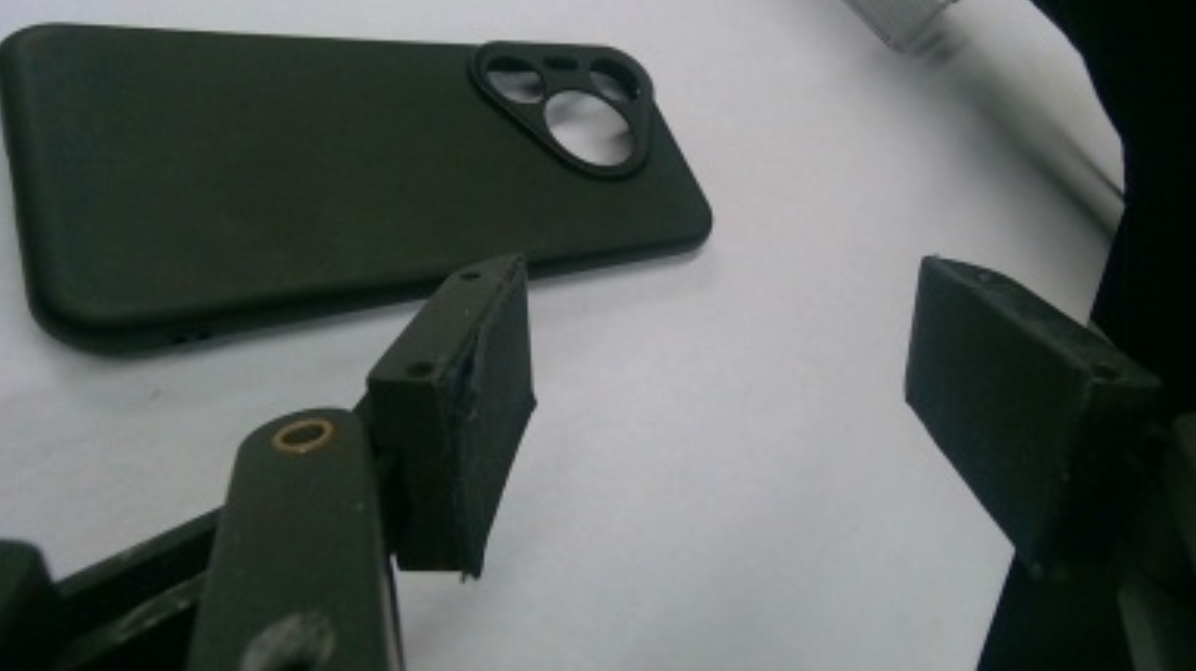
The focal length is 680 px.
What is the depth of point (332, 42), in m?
0.18
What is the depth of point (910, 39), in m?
0.36
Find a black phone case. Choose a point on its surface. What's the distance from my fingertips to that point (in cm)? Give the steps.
Where the fingertips would meet: pixel (713, 308), depth: about 11.2 cm
Black phone case: pixel (270, 179), depth: about 15.1 cm
Ahead = object depth - fingertip depth = 15.1 - 11.2 = 3.9 cm
Right of the fingertips: about -9.6 cm
Down from the fingertips: about -2.8 cm
Distance = sqrt(ahead^2 + right^2 + down^2) = sqrt(3.9^2 + (-9.6)^2 + (-2.8)^2) = 10.7 cm
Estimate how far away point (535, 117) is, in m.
0.20
